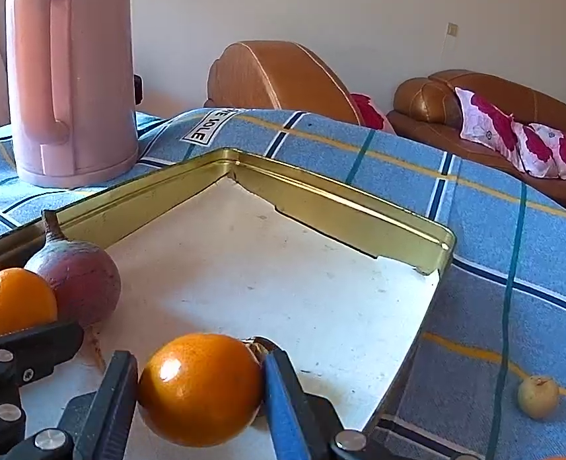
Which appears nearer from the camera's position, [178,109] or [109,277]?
[109,277]

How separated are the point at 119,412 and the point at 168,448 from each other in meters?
0.077

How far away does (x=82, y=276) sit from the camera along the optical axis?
169 millimetres

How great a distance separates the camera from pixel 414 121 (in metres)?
2.332

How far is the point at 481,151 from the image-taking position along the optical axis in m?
1.975

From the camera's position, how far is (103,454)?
0.217 feet

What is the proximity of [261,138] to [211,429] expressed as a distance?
31.8cm

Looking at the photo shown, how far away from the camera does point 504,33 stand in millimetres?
2459

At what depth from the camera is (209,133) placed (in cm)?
38.9

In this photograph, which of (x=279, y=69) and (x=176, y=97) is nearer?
(x=279, y=69)

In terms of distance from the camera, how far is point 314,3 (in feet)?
7.183

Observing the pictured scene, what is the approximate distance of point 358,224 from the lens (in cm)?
29.3

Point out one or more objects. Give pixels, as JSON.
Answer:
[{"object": "pale little fruit", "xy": [539, 398]}, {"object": "blue checked table", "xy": [555, 279]}]

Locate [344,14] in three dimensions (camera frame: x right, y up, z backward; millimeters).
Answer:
(438, 1323, -2251)

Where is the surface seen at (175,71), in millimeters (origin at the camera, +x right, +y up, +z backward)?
(-601, 951, -2225)

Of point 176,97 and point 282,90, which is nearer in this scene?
point 282,90

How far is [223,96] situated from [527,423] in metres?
1.678

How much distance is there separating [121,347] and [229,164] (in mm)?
188
